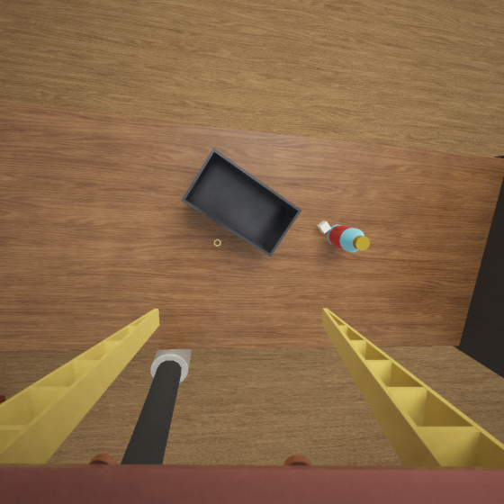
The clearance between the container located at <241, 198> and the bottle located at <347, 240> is 4 in.
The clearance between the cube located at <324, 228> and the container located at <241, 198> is 3 in.
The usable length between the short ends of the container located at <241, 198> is 8 in.
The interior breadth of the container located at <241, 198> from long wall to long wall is 4 in.
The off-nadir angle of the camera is 14°.
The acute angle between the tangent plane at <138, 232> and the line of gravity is 90°.
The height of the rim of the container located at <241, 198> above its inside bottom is 3 in.
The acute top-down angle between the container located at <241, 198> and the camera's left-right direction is 34°.
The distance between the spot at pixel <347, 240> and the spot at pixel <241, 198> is 10 in.
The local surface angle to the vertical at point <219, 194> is 90°.
